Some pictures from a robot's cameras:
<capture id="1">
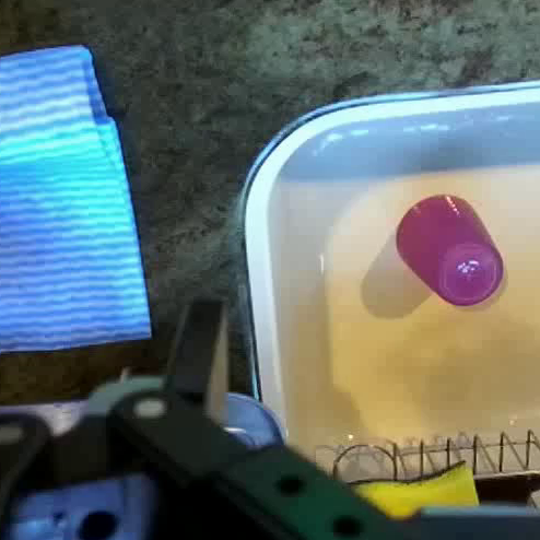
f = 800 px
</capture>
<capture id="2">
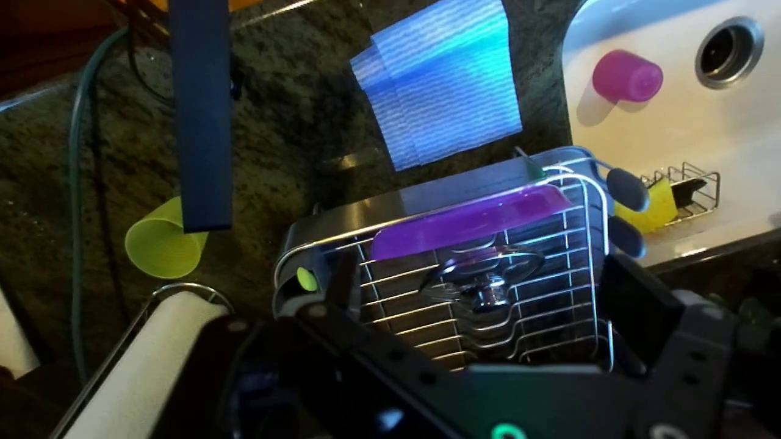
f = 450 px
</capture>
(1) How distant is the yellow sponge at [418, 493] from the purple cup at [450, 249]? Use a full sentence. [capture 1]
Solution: The distance of the purple cup at [450, 249] from the yellow sponge at [418, 493] is about 0.185 meters.
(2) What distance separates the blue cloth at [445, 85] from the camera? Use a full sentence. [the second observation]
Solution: The distance from the camera to the blue cloth at [445, 85] is 0.496 meters.
